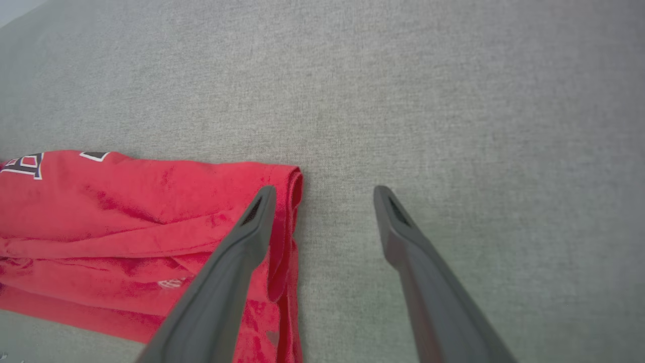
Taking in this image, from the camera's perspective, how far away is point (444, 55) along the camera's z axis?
0.147 meters

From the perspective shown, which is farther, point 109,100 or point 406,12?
point 109,100

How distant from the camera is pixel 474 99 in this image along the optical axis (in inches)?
5.38

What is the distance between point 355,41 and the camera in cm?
16.3

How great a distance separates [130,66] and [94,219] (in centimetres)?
13.7

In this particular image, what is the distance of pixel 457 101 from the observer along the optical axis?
5.46 inches

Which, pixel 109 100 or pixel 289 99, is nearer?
pixel 289 99

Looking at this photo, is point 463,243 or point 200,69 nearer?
point 463,243

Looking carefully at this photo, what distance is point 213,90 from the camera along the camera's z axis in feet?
0.593

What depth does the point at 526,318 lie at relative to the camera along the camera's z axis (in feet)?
0.365

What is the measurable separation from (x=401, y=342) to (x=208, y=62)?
0.742ft

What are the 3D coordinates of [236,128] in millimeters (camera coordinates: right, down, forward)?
(-57, -33, 167)

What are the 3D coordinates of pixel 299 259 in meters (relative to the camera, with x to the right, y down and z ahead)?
(-0.012, 0.047, 0.141)

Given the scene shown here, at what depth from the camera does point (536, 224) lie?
0.117 meters

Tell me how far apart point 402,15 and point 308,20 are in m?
0.066

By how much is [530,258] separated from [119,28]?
38.2cm

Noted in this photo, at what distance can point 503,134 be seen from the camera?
0.129m

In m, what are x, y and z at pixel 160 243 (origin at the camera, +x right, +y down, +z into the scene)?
(-0.096, 0.039, 0.145)

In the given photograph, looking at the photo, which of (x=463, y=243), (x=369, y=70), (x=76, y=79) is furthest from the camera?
(x=76, y=79)

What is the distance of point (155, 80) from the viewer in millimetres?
199

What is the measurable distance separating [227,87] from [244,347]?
16.7 cm

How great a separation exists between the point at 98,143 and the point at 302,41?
187 mm

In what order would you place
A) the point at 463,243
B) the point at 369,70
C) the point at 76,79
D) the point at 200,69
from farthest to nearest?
the point at 76,79
the point at 200,69
the point at 369,70
the point at 463,243
